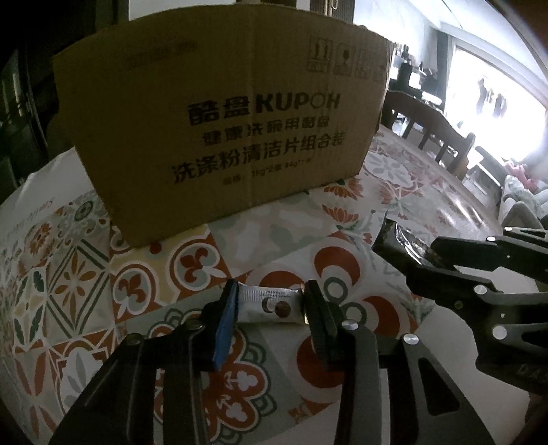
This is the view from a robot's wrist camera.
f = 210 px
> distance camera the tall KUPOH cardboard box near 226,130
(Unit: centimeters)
10.7 centimeters
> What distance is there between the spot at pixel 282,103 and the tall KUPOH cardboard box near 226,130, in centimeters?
3.7 centimeters
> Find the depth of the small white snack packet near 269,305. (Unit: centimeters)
11.1 centimeters
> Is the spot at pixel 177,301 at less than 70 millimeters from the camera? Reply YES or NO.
NO
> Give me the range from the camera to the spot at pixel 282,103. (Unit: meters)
0.108 meters
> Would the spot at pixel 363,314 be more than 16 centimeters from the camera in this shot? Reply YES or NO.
NO
